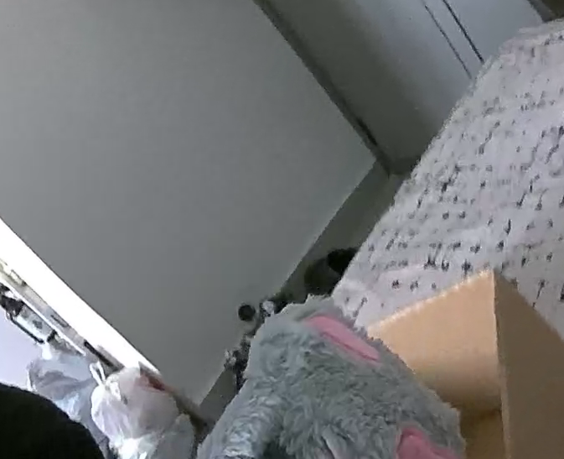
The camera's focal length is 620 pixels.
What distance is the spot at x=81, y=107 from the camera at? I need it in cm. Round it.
139 centimeters
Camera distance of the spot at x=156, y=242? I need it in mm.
1469 millimeters
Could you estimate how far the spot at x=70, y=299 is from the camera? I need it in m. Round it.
1.38 meters
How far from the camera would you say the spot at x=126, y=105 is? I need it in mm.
1460 millimeters
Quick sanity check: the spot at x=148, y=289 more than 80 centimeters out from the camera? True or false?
True
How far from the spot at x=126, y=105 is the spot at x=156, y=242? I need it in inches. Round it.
13 inches
